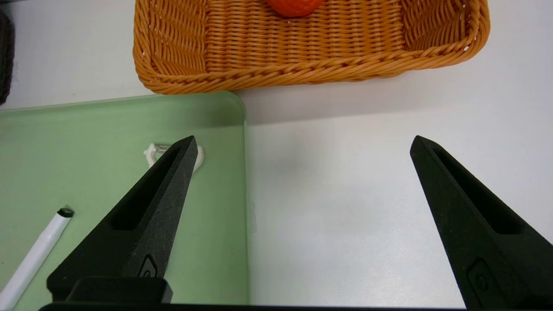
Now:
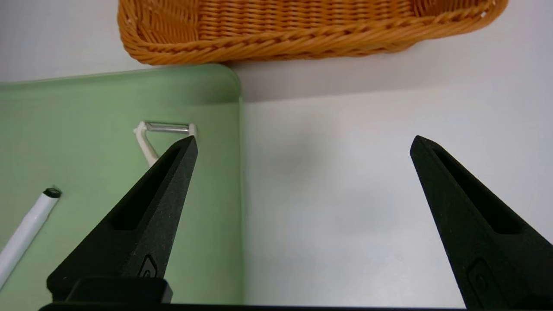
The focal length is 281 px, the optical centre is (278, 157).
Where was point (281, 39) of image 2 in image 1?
[284, 71]
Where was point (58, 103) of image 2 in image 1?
[72, 126]
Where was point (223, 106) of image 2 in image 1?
[229, 129]
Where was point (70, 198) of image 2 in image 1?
[82, 217]
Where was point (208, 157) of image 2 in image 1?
[214, 177]
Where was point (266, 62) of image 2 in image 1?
[269, 87]
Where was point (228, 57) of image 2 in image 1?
[236, 87]
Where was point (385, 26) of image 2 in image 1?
[379, 60]
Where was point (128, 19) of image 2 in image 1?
[142, 52]
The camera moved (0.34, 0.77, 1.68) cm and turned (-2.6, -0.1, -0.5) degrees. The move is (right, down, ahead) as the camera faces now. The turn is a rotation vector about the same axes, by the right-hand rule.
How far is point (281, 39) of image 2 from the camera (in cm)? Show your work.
In image 1: (284, 71)
Lens distortion: small
With the camera's turn undone = (284, 71) rotated by (2.6, 0.1, 0.5) degrees = (285, 57)
Shift in y = 57 - 39 = 18 px
Pixels from centre = 57 - 157 = -100 px
Depth = (focal length * move down - pixels from centre * move ahead) / shift = (281 * 0.77 - (-100) * 1.68) / 18 = (216.37 - (-168)) / 18 = 384.37 / 18 = 21.4 cm
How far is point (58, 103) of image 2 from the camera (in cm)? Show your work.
In image 1: (72, 126)
Lens distortion: small
With the camera's turn undone = (72, 126) rotated by (2.6, 0.1, 0.5) degrees = (72, 111)
Shift in x = 72 - 58 = 14 px
Pixels from centre = 72 - 278 = -206 px
Depth = (focal length * move right - pixels from centre * move ahead) / shift = (281 * 0.34 - (-206) * 1.68) / 14 = (95.54 - (-346.08)) / 14 = 441.62 / 14 = 31.5 cm
